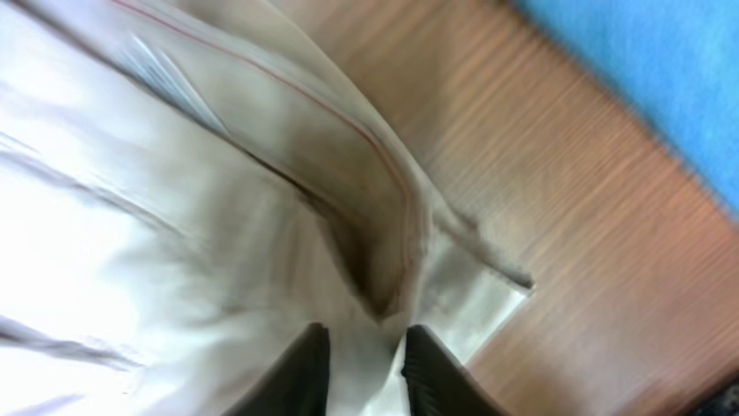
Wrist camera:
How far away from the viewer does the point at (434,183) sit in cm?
Around 18.0 centimeters

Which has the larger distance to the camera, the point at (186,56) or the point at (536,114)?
The point at (536,114)

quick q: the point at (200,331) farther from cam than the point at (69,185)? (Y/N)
Y

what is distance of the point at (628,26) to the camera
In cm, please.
Around 15.7 centimeters

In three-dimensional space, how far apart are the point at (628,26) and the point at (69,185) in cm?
Around 23.9 centimeters

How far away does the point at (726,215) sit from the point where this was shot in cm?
Around 21.3 centimeters

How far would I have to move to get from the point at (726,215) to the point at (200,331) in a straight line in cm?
Around 29.3 centimeters

